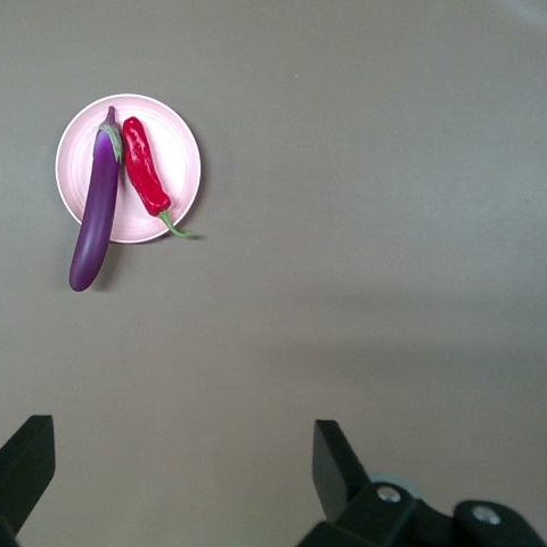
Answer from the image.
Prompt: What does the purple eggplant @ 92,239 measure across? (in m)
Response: 0.037

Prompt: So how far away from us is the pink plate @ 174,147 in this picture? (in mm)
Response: 612

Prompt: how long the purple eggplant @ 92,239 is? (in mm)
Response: 237

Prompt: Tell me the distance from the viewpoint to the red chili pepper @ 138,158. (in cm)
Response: 59.0

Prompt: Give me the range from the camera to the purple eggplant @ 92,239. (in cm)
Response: 56.9

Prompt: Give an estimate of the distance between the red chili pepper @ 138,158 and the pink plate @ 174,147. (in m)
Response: 0.056

